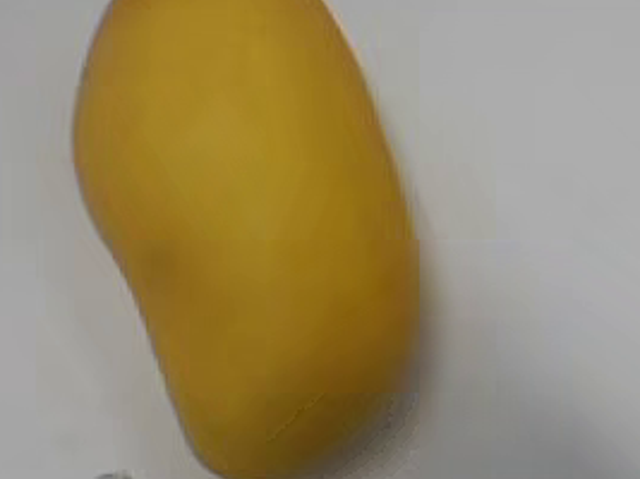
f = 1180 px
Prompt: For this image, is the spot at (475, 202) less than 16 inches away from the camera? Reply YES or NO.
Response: YES

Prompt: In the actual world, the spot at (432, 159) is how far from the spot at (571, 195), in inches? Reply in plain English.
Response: ~1.4 inches

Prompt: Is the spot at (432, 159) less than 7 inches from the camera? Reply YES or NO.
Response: NO

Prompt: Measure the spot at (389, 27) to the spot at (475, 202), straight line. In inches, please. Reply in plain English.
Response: ~2.0 inches

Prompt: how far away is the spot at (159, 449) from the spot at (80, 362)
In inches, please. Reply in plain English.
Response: That's roughly 1.1 inches.

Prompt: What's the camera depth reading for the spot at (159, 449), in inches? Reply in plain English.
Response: The spot at (159, 449) sits about 10.5 inches away.

